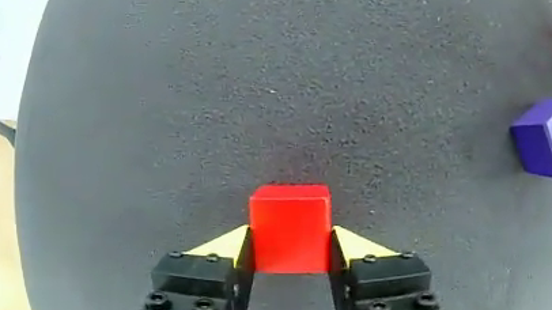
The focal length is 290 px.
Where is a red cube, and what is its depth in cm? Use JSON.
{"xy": [290, 227], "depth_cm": 9.6}
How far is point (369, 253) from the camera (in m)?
0.08
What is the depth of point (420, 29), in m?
0.13
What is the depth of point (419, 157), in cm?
12.5
